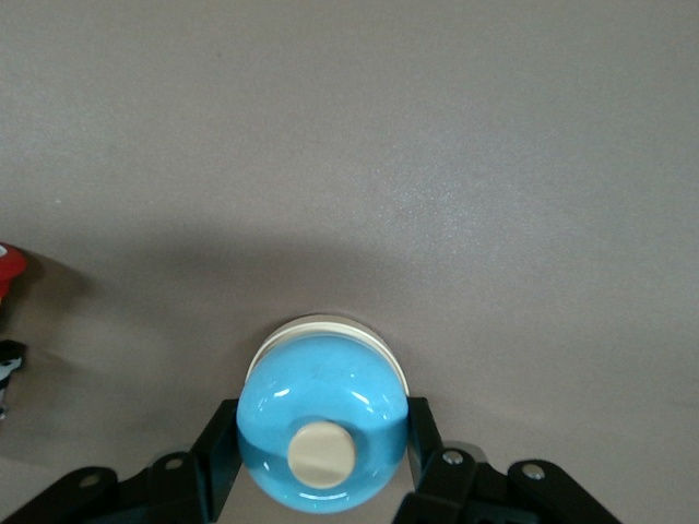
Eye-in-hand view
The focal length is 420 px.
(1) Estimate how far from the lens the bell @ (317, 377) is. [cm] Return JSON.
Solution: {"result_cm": 13.1}
